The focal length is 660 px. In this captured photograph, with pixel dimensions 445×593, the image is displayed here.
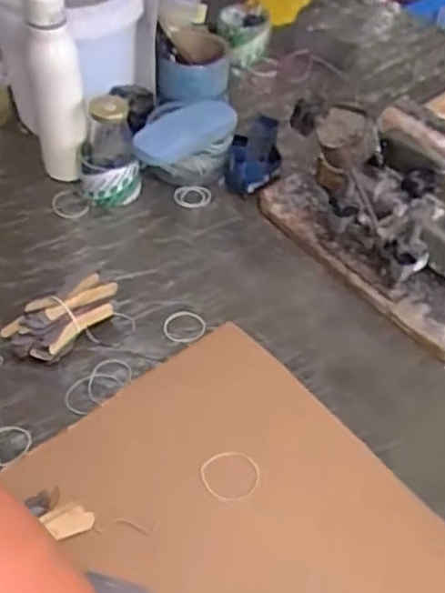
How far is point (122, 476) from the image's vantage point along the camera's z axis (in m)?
0.621

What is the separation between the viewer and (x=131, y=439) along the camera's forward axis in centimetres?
65.6

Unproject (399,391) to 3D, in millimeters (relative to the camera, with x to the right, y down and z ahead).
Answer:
(196, 106, 722)

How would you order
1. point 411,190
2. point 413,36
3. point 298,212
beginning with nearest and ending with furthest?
1. point 411,190
2. point 298,212
3. point 413,36

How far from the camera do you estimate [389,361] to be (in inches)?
29.44

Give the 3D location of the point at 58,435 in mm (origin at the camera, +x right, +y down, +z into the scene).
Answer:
(-165, 139, 644)

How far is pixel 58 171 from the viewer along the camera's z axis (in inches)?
36.45

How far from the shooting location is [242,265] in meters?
0.850

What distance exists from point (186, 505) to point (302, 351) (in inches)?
9.35

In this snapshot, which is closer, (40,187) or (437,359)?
(437,359)

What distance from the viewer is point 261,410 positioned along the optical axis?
69.1 centimetres

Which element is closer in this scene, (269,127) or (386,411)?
(386,411)

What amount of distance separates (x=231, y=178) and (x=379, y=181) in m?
0.209

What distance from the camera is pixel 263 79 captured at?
110.4cm

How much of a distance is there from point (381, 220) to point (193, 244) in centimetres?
24.1

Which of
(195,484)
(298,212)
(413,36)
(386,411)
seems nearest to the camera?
(195,484)

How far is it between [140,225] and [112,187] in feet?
0.197

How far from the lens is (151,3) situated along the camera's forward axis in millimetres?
917

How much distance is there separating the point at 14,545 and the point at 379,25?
47.55 inches

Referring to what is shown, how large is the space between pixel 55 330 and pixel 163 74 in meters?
0.453

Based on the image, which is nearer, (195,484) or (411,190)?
(195,484)

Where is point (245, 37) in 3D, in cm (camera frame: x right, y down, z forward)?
(3.6, -41.8, 113.3)

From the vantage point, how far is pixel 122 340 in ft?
2.468
